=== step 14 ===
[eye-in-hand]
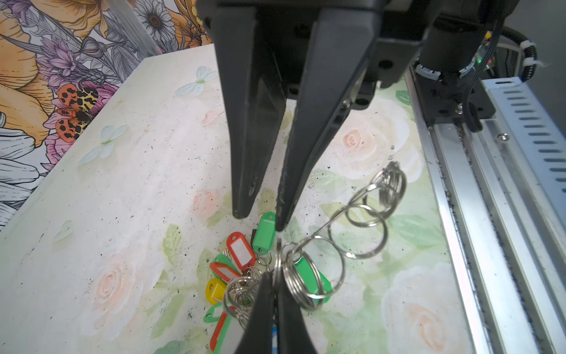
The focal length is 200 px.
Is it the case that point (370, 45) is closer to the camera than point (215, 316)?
yes
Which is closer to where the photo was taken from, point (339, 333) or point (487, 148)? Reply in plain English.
The nearer to the camera, of point (339, 333) and point (487, 148), is point (339, 333).
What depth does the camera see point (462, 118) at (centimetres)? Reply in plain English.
The z-distance from the camera to point (462, 118) is 24.4 centimetres.
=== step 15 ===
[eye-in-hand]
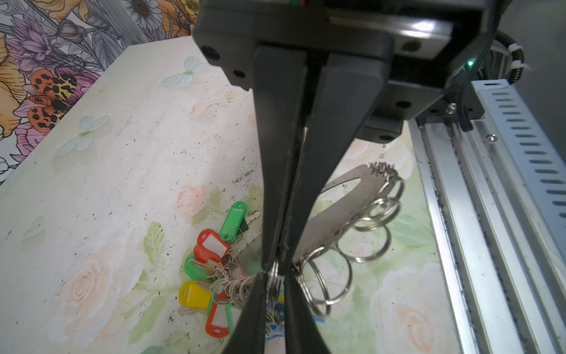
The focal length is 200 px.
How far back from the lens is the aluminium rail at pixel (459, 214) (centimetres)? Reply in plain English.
The camera sees the aluminium rail at pixel (459, 214) at a depth of 19.8 centimetres.
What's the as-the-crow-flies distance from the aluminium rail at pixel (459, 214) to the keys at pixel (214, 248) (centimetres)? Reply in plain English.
Between the aluminium rail at pixel (459, 214) and the keys at pixel (214, 248), the distance is 24.8 centimetres.
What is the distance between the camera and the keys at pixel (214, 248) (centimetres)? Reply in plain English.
The camera's distance to the keys at pixel (214, 248) comes out to 20.4 centimetres.
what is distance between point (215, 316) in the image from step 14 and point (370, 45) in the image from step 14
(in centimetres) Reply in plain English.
The direct distance between point (215, 316) in the image from step 14 and point (370, 45) in the image from step 14 works out to 24.6 centimetres.
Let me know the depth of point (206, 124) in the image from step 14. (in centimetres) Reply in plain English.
Measured from the camera, point (206, 124) in the image from step 14 is 37.8 centimetres away.
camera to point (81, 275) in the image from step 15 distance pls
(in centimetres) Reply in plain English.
From the lens, point (81, 275) in the image from step 15 is about 24.6 centimetres away.
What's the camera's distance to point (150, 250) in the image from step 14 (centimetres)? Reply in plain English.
From where the picture was taken, point (150, 250) in the image from step 14 is about 26.7 centimetres away.
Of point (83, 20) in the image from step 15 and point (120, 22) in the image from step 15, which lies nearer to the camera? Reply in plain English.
When point (83, 20) in the image from step 15 and point (120, 22) in the image from step 15 are compared by distance to the camera, the closer is point (83, 20) in the image from step 15.
